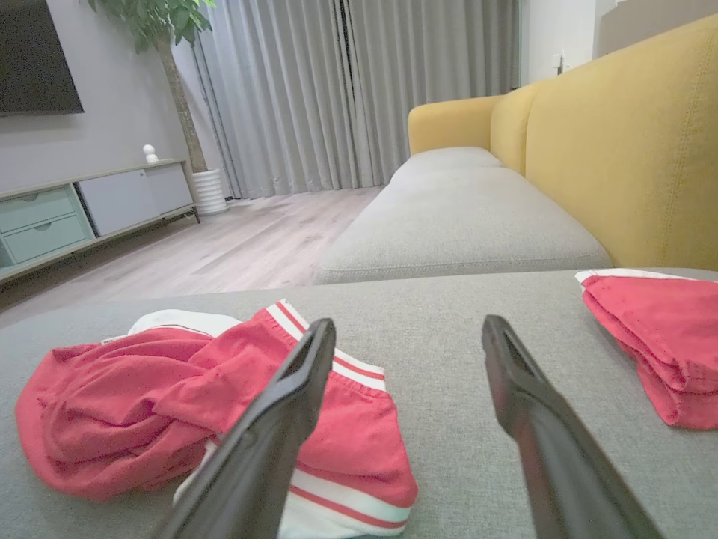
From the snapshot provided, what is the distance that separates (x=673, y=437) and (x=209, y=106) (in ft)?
14.474

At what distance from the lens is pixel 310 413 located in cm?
8.6

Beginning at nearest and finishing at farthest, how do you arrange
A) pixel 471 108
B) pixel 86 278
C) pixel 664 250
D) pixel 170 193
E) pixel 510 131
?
pixel 664 250 < pixel 510 131 < pixel 86 278 < pixel 471 108 < pixel 170 193

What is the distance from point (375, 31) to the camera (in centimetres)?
334.3

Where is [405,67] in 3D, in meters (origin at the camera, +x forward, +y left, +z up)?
(3.383, -0.423, 1.794)

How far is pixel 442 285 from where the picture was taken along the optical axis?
0.437 meters

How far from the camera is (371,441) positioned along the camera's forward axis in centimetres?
18.2

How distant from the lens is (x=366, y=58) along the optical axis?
3.436 meters

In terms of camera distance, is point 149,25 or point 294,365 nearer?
point 294,365

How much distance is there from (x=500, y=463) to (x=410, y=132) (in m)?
2.823

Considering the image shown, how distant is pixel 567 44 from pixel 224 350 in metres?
2.258

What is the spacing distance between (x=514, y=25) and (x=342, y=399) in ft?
12.422

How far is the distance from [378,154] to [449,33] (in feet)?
3.868

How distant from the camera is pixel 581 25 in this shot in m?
1.589

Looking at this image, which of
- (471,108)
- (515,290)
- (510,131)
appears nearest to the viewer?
(515,290)

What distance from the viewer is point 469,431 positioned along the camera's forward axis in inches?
8.60

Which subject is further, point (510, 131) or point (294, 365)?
point (510, 131)

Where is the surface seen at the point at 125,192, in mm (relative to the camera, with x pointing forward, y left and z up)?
(2487, 1443, 471)

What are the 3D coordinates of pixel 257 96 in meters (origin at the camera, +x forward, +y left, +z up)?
(3.790, 0.958, 1.649)

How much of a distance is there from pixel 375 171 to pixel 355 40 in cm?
112.0

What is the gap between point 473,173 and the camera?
1312 mm

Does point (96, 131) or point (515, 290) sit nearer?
point (515, 290)

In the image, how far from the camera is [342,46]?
3.459 meters
